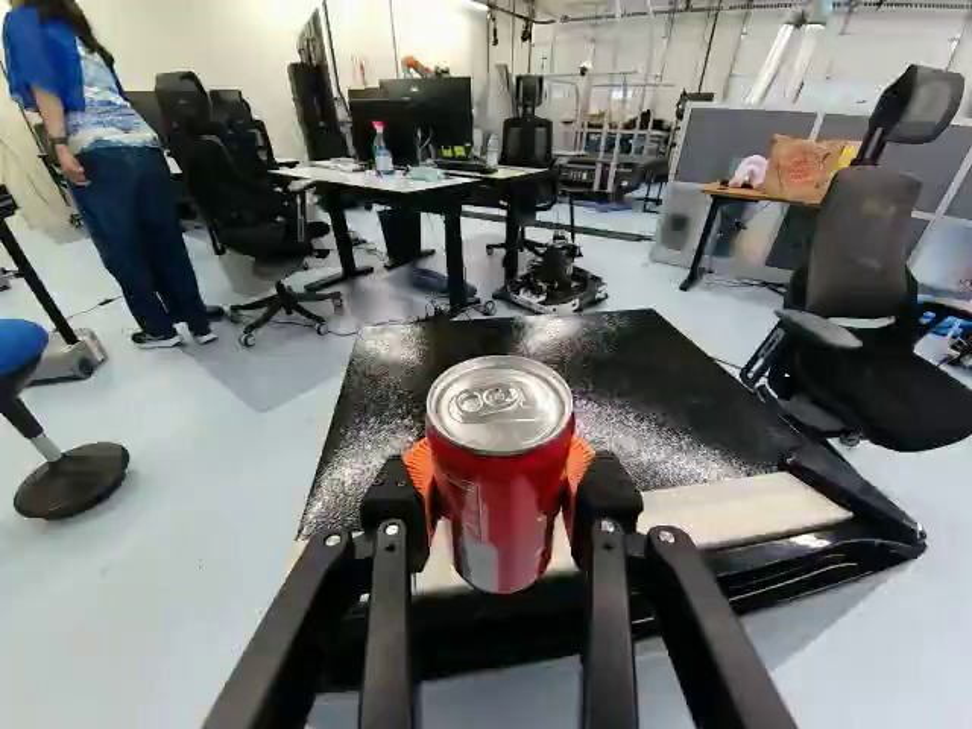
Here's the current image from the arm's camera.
The width of the red can seen at (497, 410) is 0.047 meters.
